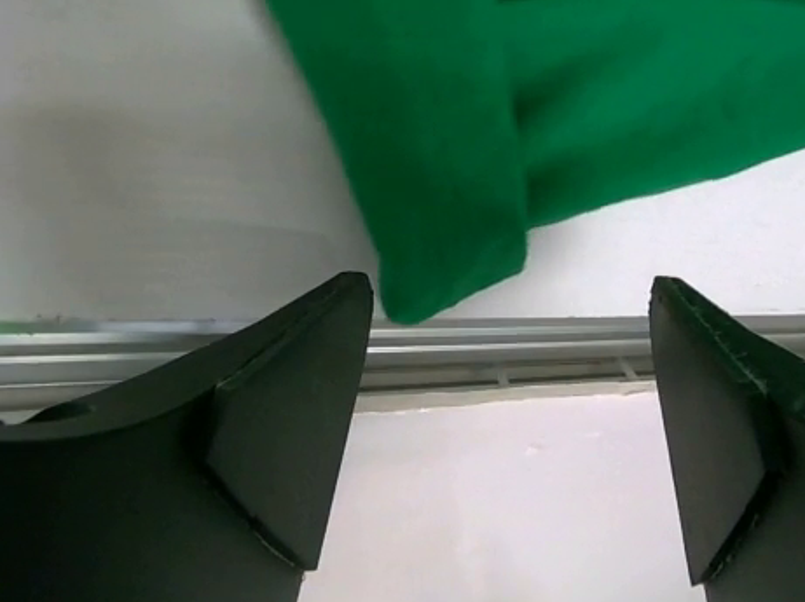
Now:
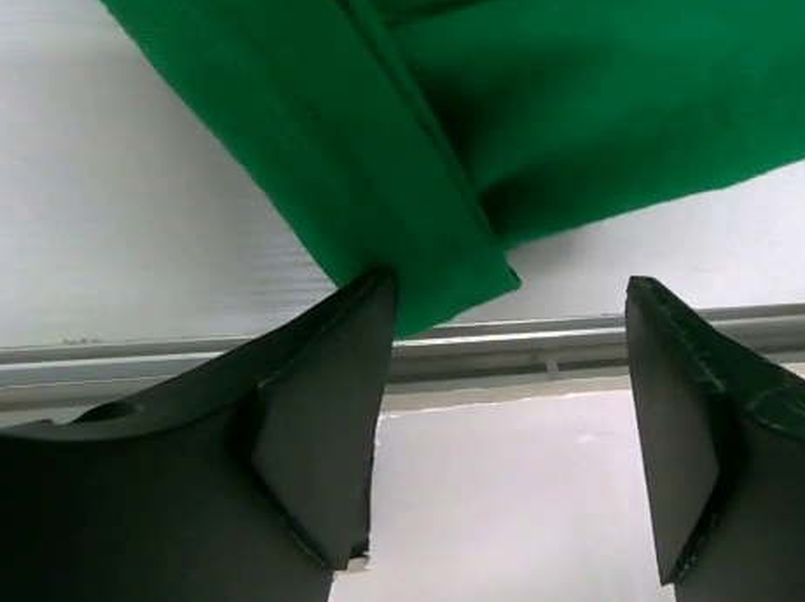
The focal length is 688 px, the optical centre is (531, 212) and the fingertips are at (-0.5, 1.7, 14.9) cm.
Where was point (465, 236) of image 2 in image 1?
[508, 209]
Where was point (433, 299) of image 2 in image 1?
[457, 276]
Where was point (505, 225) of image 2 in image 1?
[537, 203]
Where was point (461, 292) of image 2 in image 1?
[480, 271]
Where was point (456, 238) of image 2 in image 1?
[501, 210]
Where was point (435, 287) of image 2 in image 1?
[464, 263]
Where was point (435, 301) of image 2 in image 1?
[458, 278]
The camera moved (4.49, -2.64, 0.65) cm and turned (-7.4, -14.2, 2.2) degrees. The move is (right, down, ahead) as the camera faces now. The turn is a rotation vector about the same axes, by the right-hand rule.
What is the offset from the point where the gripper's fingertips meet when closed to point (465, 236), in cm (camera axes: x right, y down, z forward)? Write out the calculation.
In image 1: (508, 209)
Lens distortion: small
Corrected for the turn = (508, 209) rotated by (7.4, 14.2, -2.2) degrees = (680, 116)
Parallax in x = 680 - 465 = 215 px
Pixels from centre = 680 - 531 = 149 px
Depth = (focal length × move right - pixels from centre × move ahead) / parallax = (688 × 4.49 - 149 × 0.65) / 215 = (3089.12 - 96.85) / 215 = 2992.27 / 215 = 13.9 cm
Right of the camera = (x - centre x) × depth / focal length = (465 - 531) × 13.9 / 688 = -1.3 cm
Down from the camera = (y - centre y) × depth / focal length = (236 - 212) × 13.9 / 688 = 0.5 cm
Offset = (right, down, depth) - fingertips = (-1.3, 0.5, 13.9) - (-0.5, 1.7, 14.9) = (-0.8, -1.2, -1.0) cm
If I closed now, would that point be between the fingertips? maybe
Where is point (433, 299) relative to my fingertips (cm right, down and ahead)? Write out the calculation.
In image 1: (457, 276)
Lens distortion: small
Corrected for the turn = (457, 276) rotated by (7.4, 14.2, -2.2) degrees = (629, 186)
Parallax in x = 629 - 433 = 196 px
Pixels from centre = 629 - 531 = 98 px
Depth = (focal length × move right - pixels from centre × move ahead) / parallax = (688 × 4.49 - 98 × 0.65) / 196 = (3089.12 - 63.7) / 196 = 3025.42 / 196 = 15.4 cm
Right of the camera = (x - centre x) × depth / focal length = (433 - 531) × 15.4 / 688 = -2.2 cm
Down from the camera = (y - centre y) × depth / focal length = (299 - 212) × 15.4 / 688 = 1.9 cm
Offset = (right, down, depth) - fingertips = (-2.2, 1.9, 15.4) - (-0.5, 1.7, 14.9) = (-1.7, 0.2, 0.5) cm
If I closed now, would that point be between the fingertips? yes
